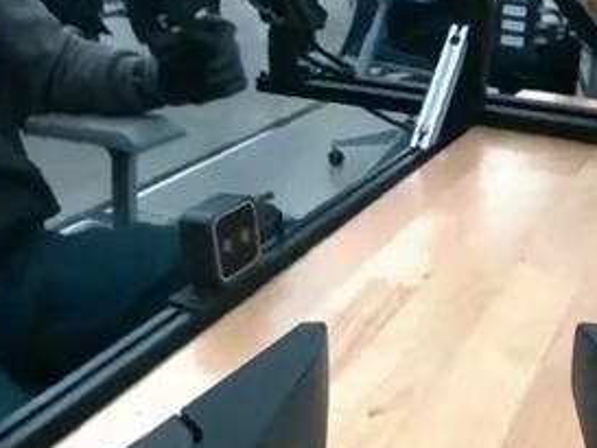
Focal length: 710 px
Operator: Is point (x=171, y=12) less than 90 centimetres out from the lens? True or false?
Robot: true
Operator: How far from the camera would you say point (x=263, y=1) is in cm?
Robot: 78.8
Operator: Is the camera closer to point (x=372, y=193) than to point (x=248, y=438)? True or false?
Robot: false
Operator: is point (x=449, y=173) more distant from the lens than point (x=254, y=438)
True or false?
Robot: true
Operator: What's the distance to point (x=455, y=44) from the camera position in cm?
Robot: 74.2
